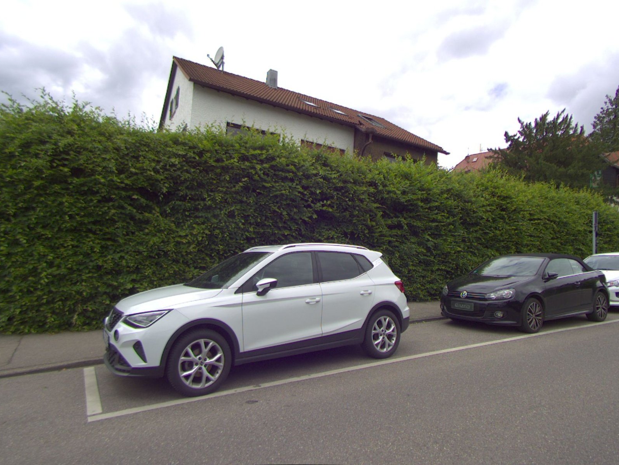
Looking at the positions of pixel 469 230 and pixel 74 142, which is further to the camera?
pixel 469 230

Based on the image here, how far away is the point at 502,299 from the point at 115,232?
286 inches

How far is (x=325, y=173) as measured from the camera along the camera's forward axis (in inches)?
380

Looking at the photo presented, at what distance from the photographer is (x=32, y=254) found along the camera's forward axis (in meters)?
6.59

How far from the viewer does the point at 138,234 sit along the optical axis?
7318 mm

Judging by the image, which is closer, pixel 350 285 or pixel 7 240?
pixel 350 285

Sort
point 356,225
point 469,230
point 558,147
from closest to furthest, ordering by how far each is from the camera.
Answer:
point 356,225 → point 469,230 → point 558,147

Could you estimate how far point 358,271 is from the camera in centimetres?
521

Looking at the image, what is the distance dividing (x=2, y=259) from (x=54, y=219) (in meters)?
1.03

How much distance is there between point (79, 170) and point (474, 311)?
7945mm

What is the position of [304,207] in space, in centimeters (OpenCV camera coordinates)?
(-11, -55, 891)

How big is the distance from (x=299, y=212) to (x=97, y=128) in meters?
4.49

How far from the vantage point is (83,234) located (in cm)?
702

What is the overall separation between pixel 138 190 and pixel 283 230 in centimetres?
314

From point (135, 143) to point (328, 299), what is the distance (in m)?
5.34

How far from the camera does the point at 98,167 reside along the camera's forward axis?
23.5 ft

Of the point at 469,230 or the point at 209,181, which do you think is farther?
the point at 469,230

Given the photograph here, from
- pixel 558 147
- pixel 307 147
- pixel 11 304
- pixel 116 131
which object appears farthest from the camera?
pixel 558 147

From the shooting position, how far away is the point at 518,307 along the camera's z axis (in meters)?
6.98

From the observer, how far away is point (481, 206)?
40.8ft

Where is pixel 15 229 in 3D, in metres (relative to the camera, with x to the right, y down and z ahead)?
(-5.21, -0.04, 6.62)

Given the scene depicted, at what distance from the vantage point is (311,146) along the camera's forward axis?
31.8ft

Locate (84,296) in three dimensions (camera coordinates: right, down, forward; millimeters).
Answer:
(-4068, 1110, 6786)
